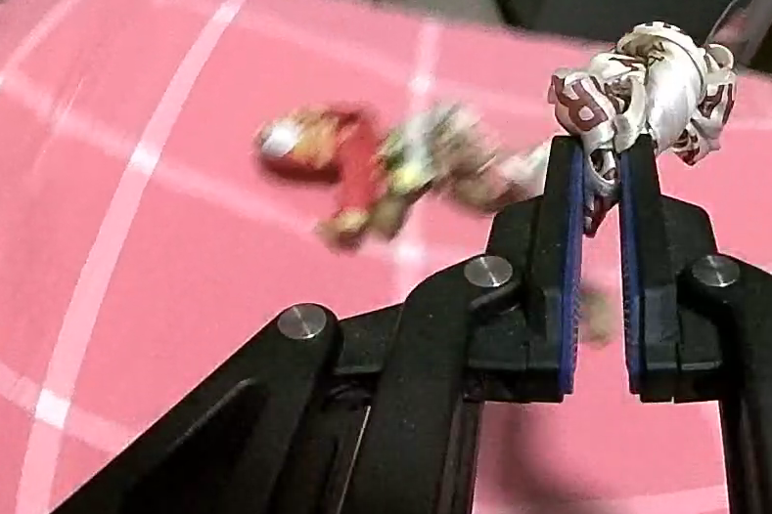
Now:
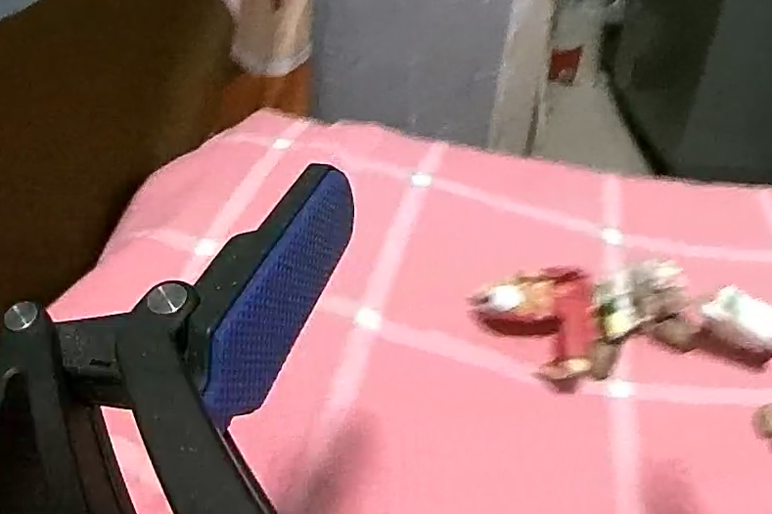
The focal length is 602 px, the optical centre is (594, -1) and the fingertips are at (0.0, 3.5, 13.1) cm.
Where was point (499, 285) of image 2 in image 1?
[278, 123]
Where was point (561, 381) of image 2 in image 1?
[340, 238]
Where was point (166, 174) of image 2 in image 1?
out of view
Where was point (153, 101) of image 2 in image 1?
out of view
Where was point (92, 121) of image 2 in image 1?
out of view
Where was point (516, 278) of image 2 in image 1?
[297, 115]
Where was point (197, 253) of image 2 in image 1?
out of view
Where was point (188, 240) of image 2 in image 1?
out of view
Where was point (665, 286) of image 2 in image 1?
[461, 136]
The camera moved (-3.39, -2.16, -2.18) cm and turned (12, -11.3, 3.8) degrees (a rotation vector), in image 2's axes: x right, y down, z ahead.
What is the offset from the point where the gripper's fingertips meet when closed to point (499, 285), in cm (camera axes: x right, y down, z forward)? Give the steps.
In image 1: (278, 123)
Lens distortion: too large to triangulate
Depth by eye ≈ 22.5 cm
Right of the camera ≈ -3.9 cm
Down from the camera ≈ 11.7 cm
Offset = (right, down, depth) - fingertips = (-3.9, 11.7, 22.5) - (0.0, 3.5, 13.1) = (-3.9, 8.2, 9.4) cm
Is that point where the fingertips would close? no
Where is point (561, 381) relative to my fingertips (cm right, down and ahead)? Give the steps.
In image 1: (340, 238)
Lens distortion: too large to triangulate
Depth by eye ≈ 20.5 cm
Right of the camera ≈ -1.3 cm
Down from the camera ≈ 15.2 cm
Offset = (right, down, depth) - fingertips = (-1.3, 15.2, 20.5) - (0.0, 3.5, 13.1) = (-1.3, 11.7, 7.4) cm
Is that point where the fingertips would close? no
